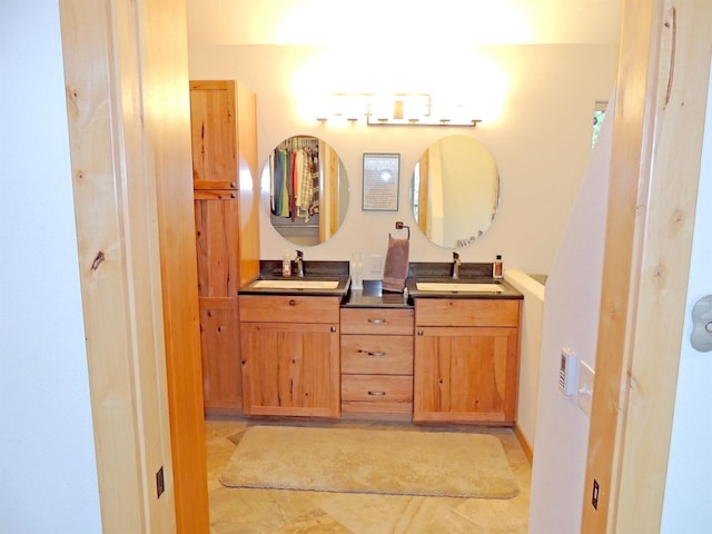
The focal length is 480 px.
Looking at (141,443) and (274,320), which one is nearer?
(141,443)

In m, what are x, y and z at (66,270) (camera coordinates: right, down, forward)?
(-0.51, 0.01, 0.85)

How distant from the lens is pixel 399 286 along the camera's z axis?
3.25m

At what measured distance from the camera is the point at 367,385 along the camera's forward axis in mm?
3041

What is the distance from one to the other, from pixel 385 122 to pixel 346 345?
1534 mm

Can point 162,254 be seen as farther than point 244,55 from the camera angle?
No

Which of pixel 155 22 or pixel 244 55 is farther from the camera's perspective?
pixel 244 55

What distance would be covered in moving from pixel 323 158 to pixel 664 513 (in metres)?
2.89

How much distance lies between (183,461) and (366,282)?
225cm

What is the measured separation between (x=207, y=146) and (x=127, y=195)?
7.52ft

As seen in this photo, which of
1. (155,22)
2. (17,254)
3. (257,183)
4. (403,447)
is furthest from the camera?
(257,183)

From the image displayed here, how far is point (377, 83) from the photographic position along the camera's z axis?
10.7 ft

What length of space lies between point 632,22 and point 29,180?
1081 mm

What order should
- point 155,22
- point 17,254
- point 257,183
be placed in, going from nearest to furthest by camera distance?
point 17,254 < point 155,22 < point 257,183

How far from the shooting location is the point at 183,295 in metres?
1.26

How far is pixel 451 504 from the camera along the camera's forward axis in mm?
2373

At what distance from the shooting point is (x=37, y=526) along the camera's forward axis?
94 cm

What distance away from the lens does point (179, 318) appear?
1.25 metres

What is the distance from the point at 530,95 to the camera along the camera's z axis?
324cm

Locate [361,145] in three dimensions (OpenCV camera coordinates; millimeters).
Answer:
(35, -850, 3348)

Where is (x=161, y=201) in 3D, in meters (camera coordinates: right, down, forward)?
(-0.45, -0.15, 1.12)

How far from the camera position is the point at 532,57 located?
319 centimetres

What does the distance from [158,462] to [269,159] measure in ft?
8.89
